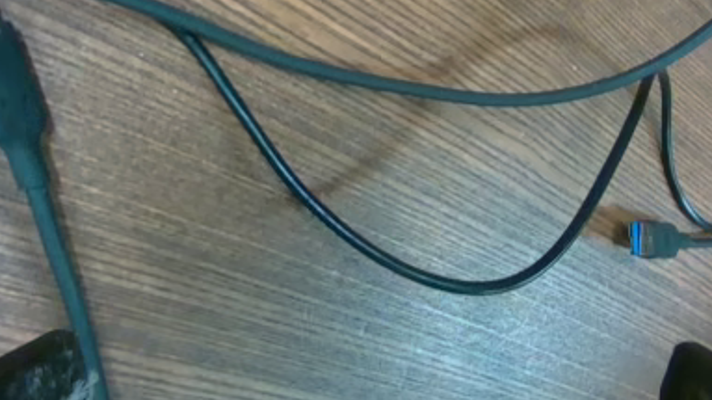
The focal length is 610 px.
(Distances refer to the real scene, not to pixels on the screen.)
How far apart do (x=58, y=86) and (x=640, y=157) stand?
0.659ft

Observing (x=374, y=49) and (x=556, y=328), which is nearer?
(x=374, y=49)

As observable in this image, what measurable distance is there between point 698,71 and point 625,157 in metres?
0.055

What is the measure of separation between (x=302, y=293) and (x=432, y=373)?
5.5cm

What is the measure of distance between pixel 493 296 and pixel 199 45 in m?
0.124

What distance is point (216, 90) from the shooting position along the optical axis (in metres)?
0.151

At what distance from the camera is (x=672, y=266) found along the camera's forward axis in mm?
248

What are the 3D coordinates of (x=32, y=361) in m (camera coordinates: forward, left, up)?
(0.085, 0.044, -0.022)

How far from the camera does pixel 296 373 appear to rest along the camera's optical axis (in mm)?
174

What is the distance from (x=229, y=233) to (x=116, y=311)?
32mm

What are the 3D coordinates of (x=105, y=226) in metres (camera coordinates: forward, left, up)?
(0.145, 0.059, -0.006)

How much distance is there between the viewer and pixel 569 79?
206 mm

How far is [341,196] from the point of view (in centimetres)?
17.2

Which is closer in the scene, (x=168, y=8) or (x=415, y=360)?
(x=168, y=8)

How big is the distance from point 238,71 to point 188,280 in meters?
0.054

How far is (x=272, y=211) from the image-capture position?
0.535ft

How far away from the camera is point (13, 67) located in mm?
126

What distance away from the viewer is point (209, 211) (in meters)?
0.155

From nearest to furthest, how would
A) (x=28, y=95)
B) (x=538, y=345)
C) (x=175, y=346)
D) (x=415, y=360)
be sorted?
(x=28, y=95) < (x=175, y=346) < (x=415, y=360) < (x=538, y=345)

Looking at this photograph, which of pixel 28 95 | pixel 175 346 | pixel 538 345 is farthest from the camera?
pixel 538 345

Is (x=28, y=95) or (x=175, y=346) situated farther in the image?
(x=175, y=346)

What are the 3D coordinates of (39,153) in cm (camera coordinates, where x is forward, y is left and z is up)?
(13.3, 6.9, 1.0)

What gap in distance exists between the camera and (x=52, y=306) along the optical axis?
0.142m
